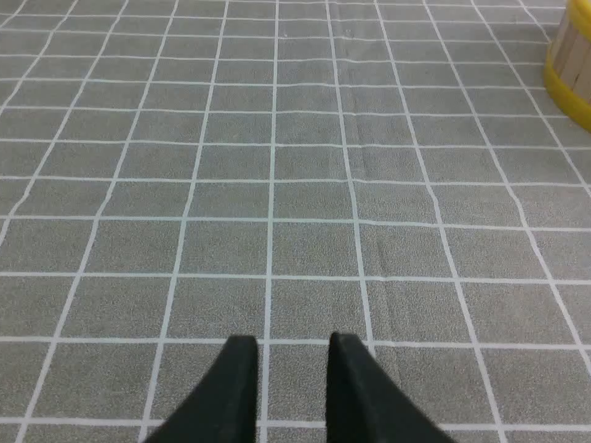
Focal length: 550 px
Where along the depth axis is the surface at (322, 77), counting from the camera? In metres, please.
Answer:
about 0.438 m
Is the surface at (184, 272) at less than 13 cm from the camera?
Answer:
no
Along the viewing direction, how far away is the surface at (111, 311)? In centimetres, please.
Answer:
about 26.2 cm
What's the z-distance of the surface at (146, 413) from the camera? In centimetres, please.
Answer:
about 22.4 cm
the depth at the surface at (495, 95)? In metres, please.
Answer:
about 0.426 m
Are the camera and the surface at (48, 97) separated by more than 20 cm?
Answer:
yes
